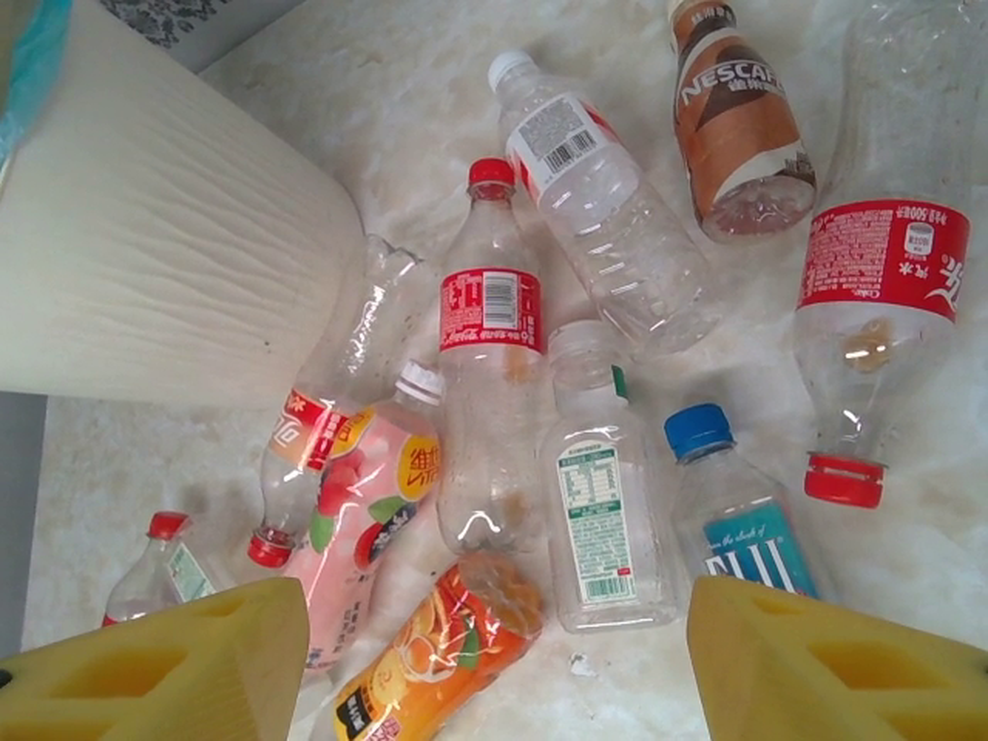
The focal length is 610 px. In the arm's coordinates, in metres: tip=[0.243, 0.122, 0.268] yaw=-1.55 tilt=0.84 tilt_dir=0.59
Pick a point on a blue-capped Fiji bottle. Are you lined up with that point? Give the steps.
Blue-capped Fiji bottle: at (732, 517)
Going straight down, the gripper lands at: (734, 549)
Error right in the picture ~ -0.002 m
Error up in the picture ~ 0.013 m
Picture right, in the arm's axes = (cos(yaw), sin(yaw)) = (cos(-1.55), sin(-1.55)) = (0.021, -1.000)
Picture up, in the arm's axes = (-sin(yaw), cos(yaw)) = (1.000, 0.021)
Move = error right * picture right + error up * picture up = -0.002 * (0.021, -1.000) + 0.013 * (1.000, 0.021) = (0.013, 0.002) m
Goal = tip + move = (0.243, 0.122) + (0.013, 0.002) = (0.256, 0.124) m
Length of the move = sqrt(0.013**2 + 0.002**2) = 0.013 m
Lined up (within 0.02 m)? 0.013 < 0.02, so yes
